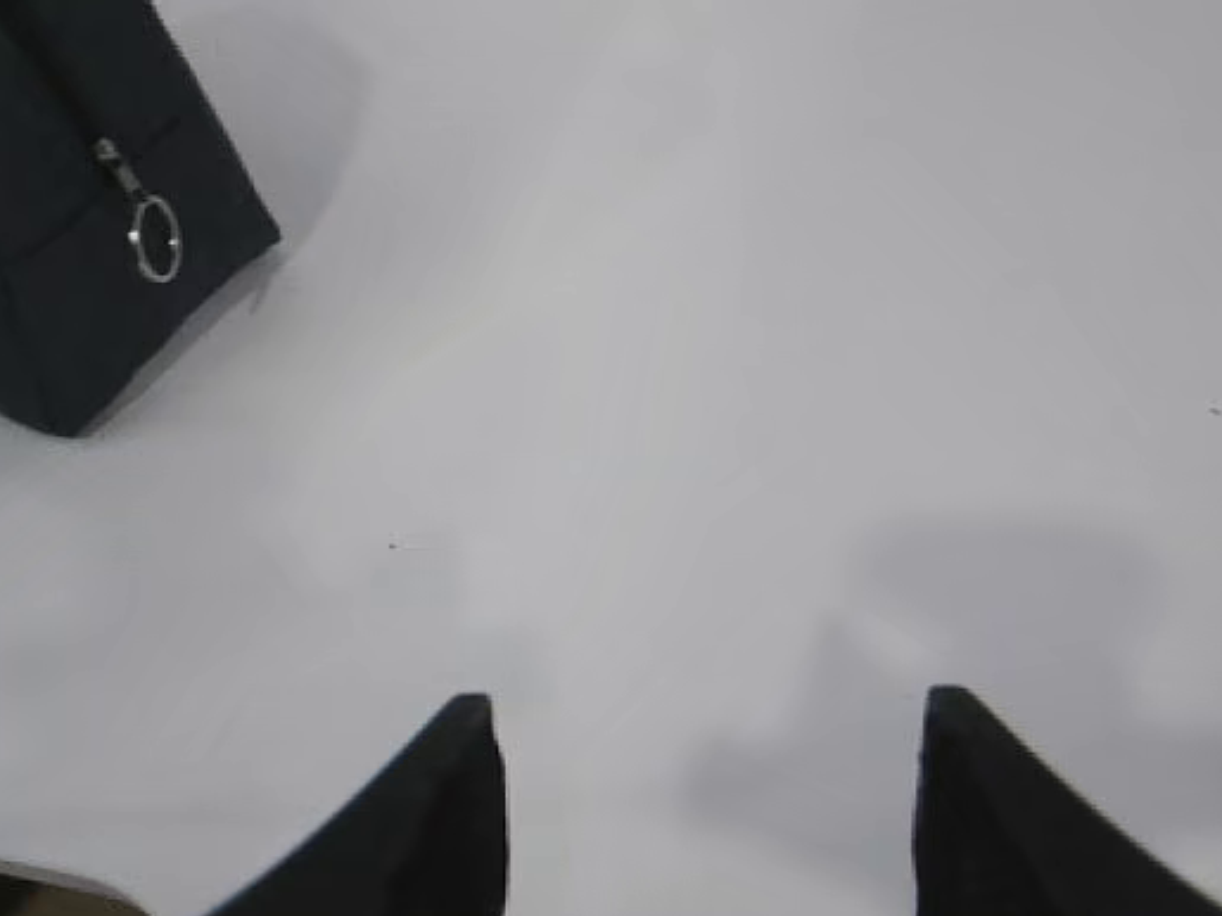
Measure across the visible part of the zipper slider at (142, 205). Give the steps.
Actual span: about 4.8 cm
Endpoints: (124, 156), (171, 281)
Span in pixels = sqrt((171 - 124)^2 + (281 - 156)^2) = 134 px
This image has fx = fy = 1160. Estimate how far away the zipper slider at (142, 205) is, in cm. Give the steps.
Depth = focal length * actual span / span in pixels = 1160 * 4.8 / 134 = 41.6 cm
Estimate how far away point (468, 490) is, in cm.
40.6
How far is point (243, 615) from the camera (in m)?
0.374
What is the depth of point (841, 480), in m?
0.412
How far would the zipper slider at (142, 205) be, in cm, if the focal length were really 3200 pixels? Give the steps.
Depth = focal length * actual span / span in pixels = 3200 * 4.8 / 134 = 114.6 cm
